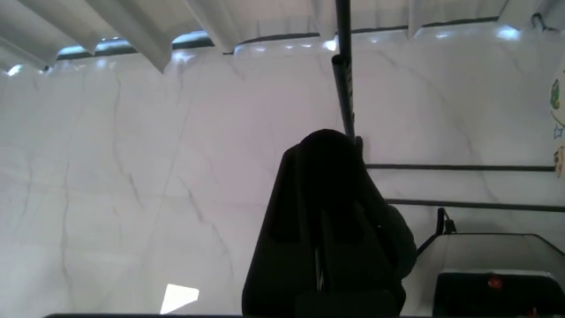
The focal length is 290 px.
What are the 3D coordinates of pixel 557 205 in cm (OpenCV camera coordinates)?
(93.7, 15.4, 96.3)

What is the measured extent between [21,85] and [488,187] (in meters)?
2.74

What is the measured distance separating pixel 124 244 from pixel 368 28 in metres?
1.55

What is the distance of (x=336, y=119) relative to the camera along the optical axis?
1.27 m

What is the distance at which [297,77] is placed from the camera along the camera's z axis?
1.41 meters

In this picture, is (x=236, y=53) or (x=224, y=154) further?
(x=236, y=53)

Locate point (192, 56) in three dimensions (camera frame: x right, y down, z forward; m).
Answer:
(-0.498, -0.588, 1.614)

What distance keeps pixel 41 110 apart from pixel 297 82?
164.4cm

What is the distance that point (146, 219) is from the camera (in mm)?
1341

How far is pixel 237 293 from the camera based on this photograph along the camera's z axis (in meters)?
1.09

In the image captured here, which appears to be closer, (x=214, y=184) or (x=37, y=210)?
(x=214, y=184)

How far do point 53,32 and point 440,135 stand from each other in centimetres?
218.2

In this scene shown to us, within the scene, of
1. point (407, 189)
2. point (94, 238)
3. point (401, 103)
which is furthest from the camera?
point (94, 238)

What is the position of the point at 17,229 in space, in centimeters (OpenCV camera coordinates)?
(-142.6, 37.4, 153.1)

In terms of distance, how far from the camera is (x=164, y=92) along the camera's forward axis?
1.58 m

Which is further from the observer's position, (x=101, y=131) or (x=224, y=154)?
(x=101, y=131)

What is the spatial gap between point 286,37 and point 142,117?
2.912 ft

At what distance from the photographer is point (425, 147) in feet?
3.75

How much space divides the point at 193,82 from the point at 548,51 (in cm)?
160.6

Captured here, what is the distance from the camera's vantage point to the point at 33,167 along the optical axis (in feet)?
5.40

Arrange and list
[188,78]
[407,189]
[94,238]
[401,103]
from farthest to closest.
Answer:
[188,78] > [94,238] > [401,103] > [407,189]

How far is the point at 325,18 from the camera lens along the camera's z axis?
1.35 meters

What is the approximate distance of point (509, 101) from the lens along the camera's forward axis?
1.12m
